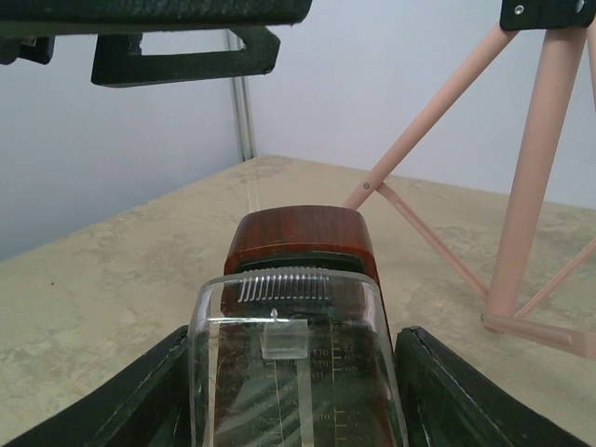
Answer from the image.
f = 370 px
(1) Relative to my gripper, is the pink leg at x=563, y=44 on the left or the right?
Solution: Going by the photo, right.
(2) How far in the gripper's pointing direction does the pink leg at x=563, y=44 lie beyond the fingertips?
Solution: 138 millimetres along the approach axis.
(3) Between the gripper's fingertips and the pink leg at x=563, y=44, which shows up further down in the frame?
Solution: In the frame, the gripper's fingertips appear further down.
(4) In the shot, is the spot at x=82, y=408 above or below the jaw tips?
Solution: In the shot, the spot at x=82, y=408 is below the jaw tips.
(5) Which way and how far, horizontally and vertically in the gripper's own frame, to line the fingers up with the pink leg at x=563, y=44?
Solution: You'd move 135 millimetres to the right and 72 millimetres up.
